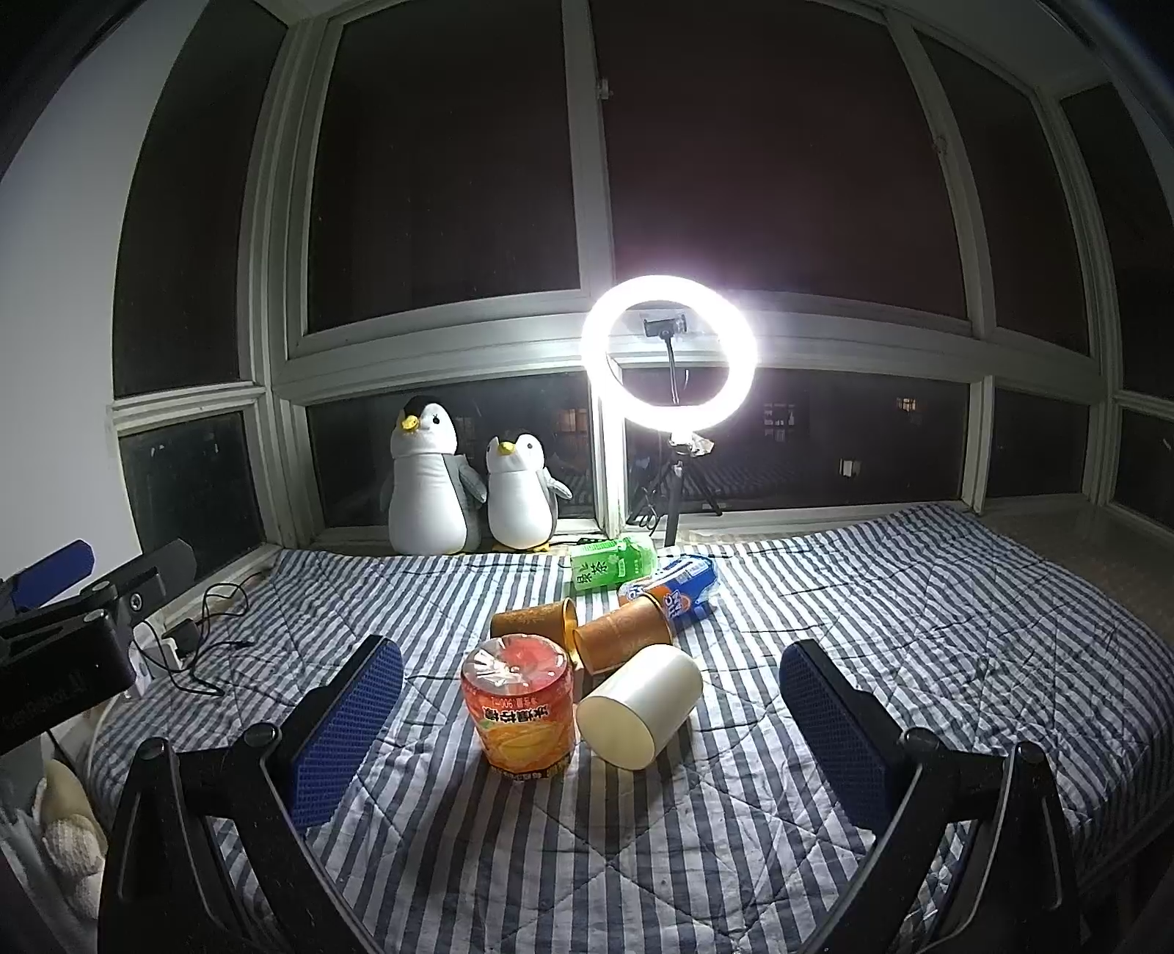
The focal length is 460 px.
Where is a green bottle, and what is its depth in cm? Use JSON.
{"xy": [610, 562], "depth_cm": 64.4}
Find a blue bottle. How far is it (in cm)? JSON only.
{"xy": [680, 584], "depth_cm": 53.7}
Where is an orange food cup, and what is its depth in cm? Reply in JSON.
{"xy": [518, 704], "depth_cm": 30.1}
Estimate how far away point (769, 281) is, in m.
0.764
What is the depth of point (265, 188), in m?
0.646
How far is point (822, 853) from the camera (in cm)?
21.9
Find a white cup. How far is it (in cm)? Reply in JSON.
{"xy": [640, 706], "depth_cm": 31.8}
